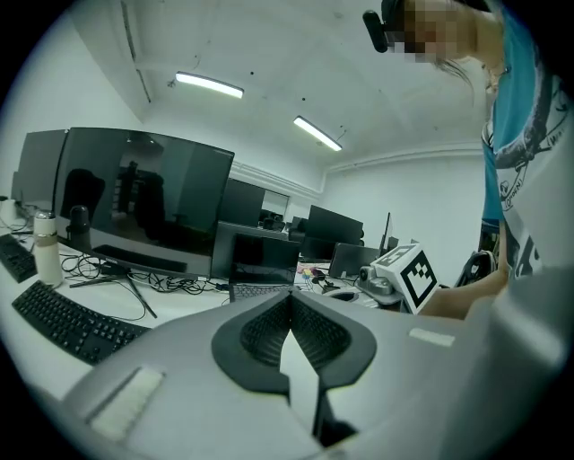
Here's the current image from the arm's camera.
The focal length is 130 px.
[request] i need the depth for the spot at column 334, row 142
Answer in m. Roughly is fine. Answer in JSON.
[reply] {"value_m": 2.4}
[request] For this image, determine the depth of the spot at column 411, row 212. Answer in m. Roughly is fine. Answer in JSON.
[reply] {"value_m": 1.9}
[request] Determine whether the spot at column 304, row 325 is positioned at a distance of less than 0.04 meters from the camera. Answer in JSON.
[reply] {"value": false}
